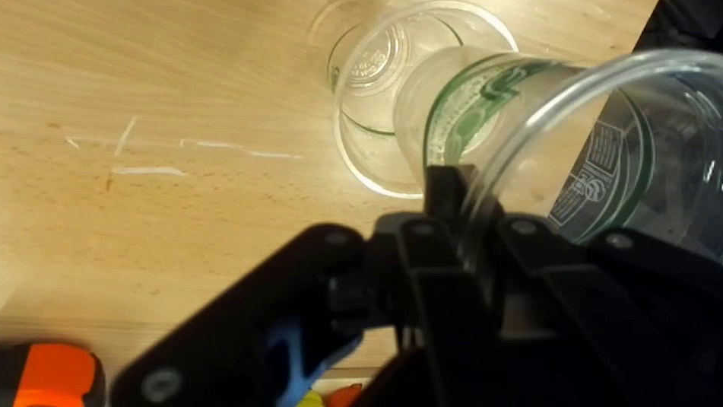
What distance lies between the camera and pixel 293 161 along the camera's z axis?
0.374 m

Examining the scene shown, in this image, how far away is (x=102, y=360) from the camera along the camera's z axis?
1.326 feet

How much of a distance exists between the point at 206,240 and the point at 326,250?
0.286m

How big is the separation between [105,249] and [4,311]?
7.7cm

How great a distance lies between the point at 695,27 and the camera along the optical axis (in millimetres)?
1238

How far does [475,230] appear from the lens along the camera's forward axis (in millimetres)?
138

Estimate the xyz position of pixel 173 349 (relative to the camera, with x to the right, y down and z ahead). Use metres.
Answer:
(-0.029, 0.023, 0.087)

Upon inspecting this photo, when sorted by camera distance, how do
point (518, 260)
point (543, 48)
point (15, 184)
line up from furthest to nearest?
point (543, 48) > point (15, 184) > point (518, 260)

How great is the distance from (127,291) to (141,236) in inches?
1.75

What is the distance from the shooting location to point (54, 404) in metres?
0.349

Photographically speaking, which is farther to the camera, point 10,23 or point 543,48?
point 543,48

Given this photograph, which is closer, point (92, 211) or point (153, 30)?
point (153, 30)

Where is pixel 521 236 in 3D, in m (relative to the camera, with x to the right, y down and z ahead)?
(0.035, 0.007, 0.121)

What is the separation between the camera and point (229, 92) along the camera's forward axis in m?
0.342

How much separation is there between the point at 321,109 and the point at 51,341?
0.805ft

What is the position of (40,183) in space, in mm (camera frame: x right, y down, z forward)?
(-194, -12, 337)

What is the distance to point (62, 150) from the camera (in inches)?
13.08

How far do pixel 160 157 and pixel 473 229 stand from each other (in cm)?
26.4

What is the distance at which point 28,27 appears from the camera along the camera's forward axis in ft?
0.982

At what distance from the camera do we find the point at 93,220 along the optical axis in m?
0.357

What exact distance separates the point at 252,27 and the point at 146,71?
67mm

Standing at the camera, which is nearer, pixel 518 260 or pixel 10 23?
pixel 518 260

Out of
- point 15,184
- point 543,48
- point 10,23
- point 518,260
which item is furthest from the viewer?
point 543,48
